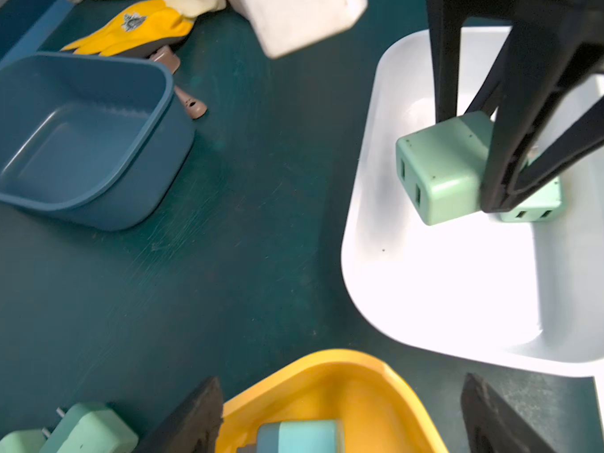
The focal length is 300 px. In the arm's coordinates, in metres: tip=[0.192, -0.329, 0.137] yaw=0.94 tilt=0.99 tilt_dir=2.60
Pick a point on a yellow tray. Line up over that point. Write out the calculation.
Yellow tray: at (342, 385)
Spot straight below the gripper: (361, 378)
Error right in the image ≈ -0.014 m
Error up in the image ≈ -0.003 m
Image right, in the arm's axes = (cos(yaw), sin(yaw)) = (cos(0.94), sin(0.94)) = (0.590, 0.808)
Image up, in the arm's axes = (-sin(yaw), cos(yaw)) = (-0.808, 0.590)
Move = error right × image right + error up × image up = -0.014 × (0.590, 0.808) + (-0.003) × (-0.808, 0.590) = (-0.006, -0.013) m
New position = tip + move = (0.192, -0.329) + (-0.006, -0.013) = (0.186, -0.342) m
Distance to move = √((-0.006)² + (-0.013)²) = 0.014 m
Lined up already (within 0.02 m)? 0.014 < 0.02, so yes
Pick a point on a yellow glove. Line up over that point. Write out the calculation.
Yellow glove: at (155, 22)
Spot straight below the gripper: (361, 378)
Error right in the image ≈ -0.243 m
Error up in the image ≈ 0.366 m
Image right, in the arm's axes = (cos(yaw), sin(yaw)) = (cos(0.94), sin(0.94)) = (0.590, 0.808)
Image up, in the arm's axes = (-sin(yaw), cos(yaw)) = (-0.808, 0.590)
Move = error right × image right + error up × image up = -0.243 × (0.590, 0.808) + 0.366 × (-0.808, 0.590) = (-0.439, 0.020) m
New position = tip + move = (0.192, -0.329) + (-0.439, 0.020) = (-0.247, -0.309) m
Distance to move = √((-0.439)² + 0.020²) = 0.439 m
Lined up already (within 0.02 m)? 0.439 ≥ 0.02, so no
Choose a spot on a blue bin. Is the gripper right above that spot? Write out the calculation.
Blue bin: at (66, 139)
Spot straight below the gripper: (361, 378)
Error right in the image ≈ -0.334 m
Error up in the image ≈ 0.230 m
Image right, in the arm's axes = (cos(yaw), sin(yaw)) = (cos(0.94), sin(0.94)) = (0.590, 0.808)
Image up, in the arm's axes = (-sin(yaw), cos(yaw)) = (-0.808, 0.590)
Move = error right × image right + error up × image up = -0.334 × (0.590, 0.808) + 0.230 × (-0.808, 0.590) = (-0.383, -0.134) m
New position = tip + move = (0.192, -0.329) + (-0.383, -0.134) = (-0.191, -0.463) m
Distance to move = √((-0.383)² + (-0.134)²) = 0.406 m
Lined up (within 0.02 m)? 0.406 ≥ 0.02, so no
